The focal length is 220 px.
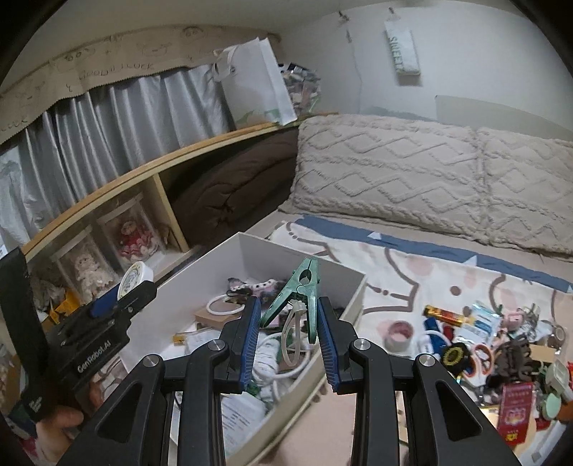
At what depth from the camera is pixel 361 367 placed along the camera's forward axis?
71 mm

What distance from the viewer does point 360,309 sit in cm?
31.6

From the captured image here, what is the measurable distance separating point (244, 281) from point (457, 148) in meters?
0.72

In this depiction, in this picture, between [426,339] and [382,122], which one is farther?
[382,122]

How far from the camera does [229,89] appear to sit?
0.73m

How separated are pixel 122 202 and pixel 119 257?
166mm

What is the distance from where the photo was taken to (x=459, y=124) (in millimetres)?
691

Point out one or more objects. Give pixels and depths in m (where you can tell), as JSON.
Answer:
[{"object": "curtain valance", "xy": [107, 68]}, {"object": "green clothespin", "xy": [297, 294], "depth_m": 0.125}, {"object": "white box", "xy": [344, 305]}]

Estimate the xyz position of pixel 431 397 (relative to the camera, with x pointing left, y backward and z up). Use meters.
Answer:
(-0.046, -0.047, -0.048)

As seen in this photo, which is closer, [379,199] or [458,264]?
[458,264]

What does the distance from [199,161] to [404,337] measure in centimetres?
85.7

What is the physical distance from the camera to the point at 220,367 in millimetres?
70

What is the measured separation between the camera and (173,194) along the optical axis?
67.7 centimetres

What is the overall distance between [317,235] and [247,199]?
24.2 centimetres

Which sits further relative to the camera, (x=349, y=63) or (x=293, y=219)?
(x=349, y=63)

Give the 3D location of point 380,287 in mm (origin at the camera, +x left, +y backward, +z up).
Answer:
(-185, -410, -80)

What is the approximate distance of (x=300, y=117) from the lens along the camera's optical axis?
0.81 meters

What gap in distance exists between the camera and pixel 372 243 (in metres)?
0.50
